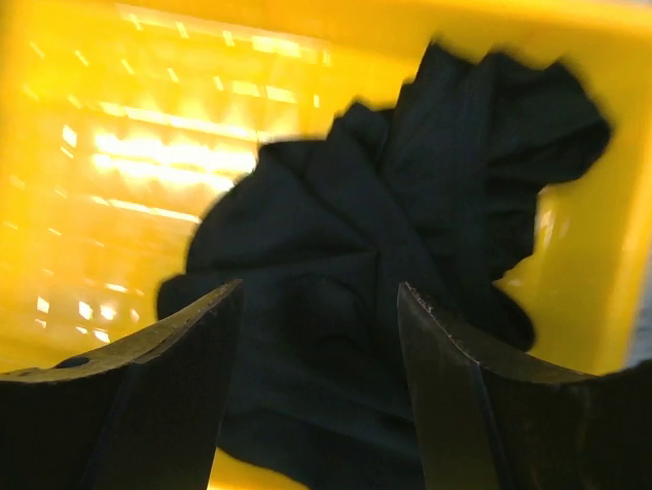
What distance is the spot at (137, 263) from the camera at in cm? Leave out the unit. 24.0
What distance is the spot at (89, 243) from the camera at in cm? Leave out the unit. 24.1
What distance is the spot at (551, 114) from the camera at in cm? Leave out the unit. 18.1
What distance is the spot at (165, 314) from the camera at in cm? Leave out the unit. 21.3
What distance is the spot at (591, 102) from the camera at in cm? Leave out the unit. 18.0
